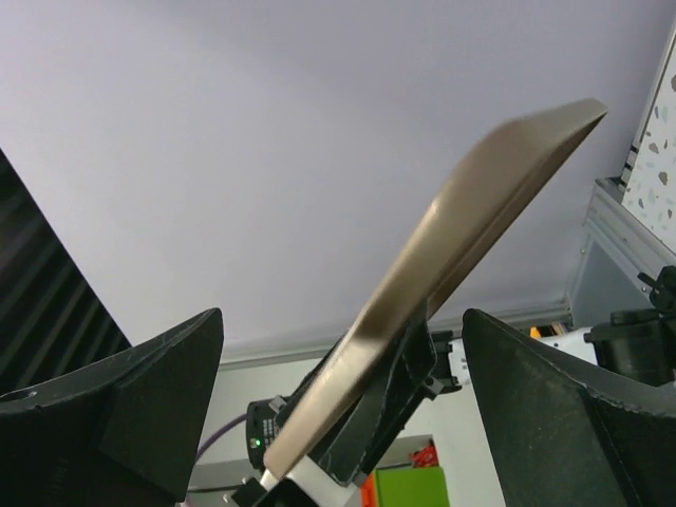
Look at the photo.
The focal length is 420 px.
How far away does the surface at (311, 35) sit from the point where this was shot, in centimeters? It's roughly 52.0 cm from the lens.
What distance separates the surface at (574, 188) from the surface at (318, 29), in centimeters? Best guess: 48.5 cm.
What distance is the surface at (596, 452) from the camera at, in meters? Maybe 0.070 m.
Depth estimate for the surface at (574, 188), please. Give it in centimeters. It's about 69.5 cm away.
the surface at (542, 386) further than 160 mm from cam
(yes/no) No
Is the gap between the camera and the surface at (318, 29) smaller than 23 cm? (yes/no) No
